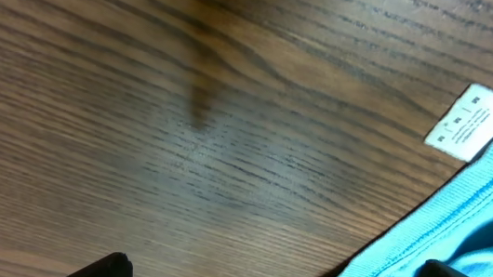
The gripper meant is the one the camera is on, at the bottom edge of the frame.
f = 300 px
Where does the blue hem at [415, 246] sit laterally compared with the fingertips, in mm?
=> Right 70 mm.
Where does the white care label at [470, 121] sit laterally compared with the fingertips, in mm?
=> Right 73 mm.
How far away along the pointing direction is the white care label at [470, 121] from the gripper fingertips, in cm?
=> Around 3.7 cm.
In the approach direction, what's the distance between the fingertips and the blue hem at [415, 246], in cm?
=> Around 4.5 cm.
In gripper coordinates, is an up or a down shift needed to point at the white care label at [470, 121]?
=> Up.
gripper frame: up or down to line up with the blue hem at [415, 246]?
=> Down.
